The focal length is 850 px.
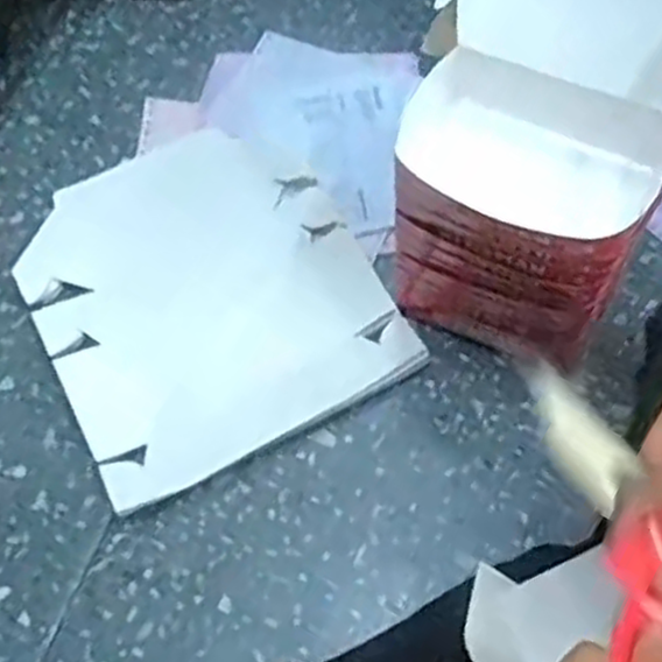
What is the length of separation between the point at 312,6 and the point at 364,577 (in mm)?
677

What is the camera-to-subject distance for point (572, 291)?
0.624m

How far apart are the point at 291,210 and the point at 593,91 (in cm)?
36.6

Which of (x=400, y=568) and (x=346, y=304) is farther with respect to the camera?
(x=346, y=304)

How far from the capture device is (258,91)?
0.975m

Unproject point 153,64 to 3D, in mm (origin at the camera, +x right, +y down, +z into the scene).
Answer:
(-194, -304, 1003)

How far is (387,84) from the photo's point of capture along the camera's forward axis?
0.937m

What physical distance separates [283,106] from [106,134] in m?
0.191

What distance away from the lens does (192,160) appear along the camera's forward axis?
925 mm

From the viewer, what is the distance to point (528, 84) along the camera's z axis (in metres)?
0.629

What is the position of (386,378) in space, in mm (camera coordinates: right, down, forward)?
(54, 43, 775)

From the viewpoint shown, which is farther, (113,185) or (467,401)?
(113,185)

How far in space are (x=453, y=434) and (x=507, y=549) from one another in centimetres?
11.2

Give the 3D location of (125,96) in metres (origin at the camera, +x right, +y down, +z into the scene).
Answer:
(-0.220, -0.262, 0.986)

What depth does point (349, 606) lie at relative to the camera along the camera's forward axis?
2.311 feet

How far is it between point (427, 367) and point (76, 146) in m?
0.465

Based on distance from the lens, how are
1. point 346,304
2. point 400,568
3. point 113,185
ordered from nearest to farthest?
1. point 400,568
2. point 346,304
3. point 113,185

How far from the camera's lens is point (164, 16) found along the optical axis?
3.433ft

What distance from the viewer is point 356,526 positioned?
2.406 feet

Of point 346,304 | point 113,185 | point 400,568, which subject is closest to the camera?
point 400,568

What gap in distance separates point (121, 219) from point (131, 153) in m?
0.093

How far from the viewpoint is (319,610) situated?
708 millimetres
